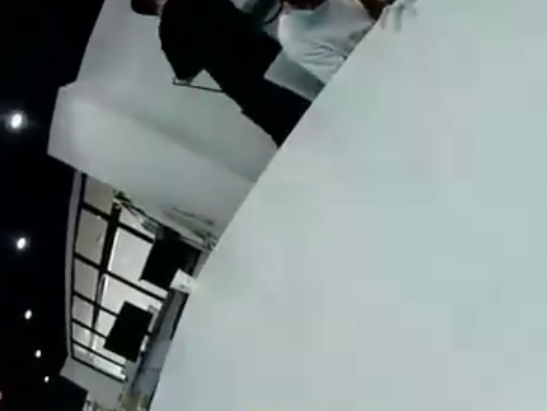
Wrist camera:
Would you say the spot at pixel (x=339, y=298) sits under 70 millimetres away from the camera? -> no
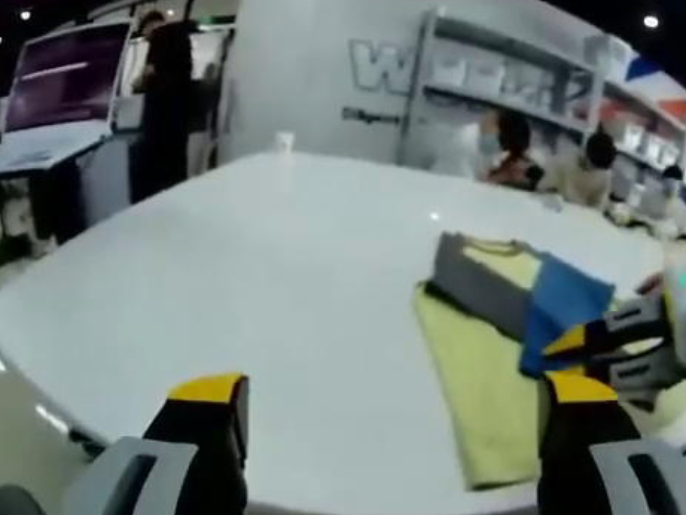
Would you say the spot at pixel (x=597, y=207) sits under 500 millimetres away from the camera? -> no
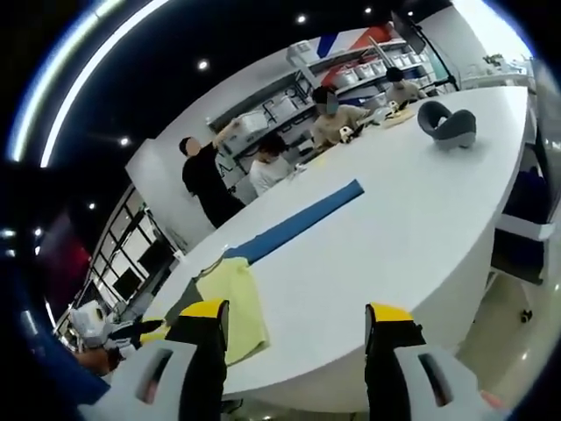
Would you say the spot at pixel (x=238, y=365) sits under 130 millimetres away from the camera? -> no
